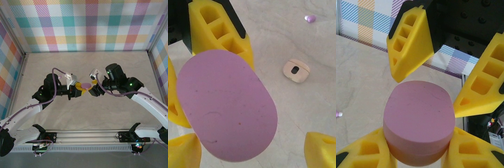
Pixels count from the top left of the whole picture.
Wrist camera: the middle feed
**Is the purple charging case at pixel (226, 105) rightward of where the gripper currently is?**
no

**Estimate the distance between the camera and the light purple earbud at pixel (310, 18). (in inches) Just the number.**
18.1

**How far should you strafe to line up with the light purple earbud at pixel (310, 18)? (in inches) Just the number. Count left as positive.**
-5.9

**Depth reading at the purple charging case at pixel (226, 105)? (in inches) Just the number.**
3.4

